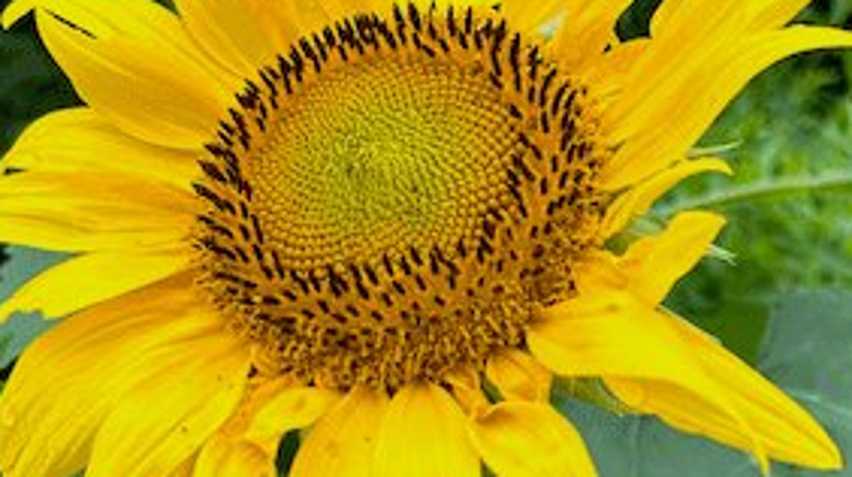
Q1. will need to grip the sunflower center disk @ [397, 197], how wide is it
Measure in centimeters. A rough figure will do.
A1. About 10 cm

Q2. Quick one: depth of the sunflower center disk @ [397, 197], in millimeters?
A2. About 433 mm

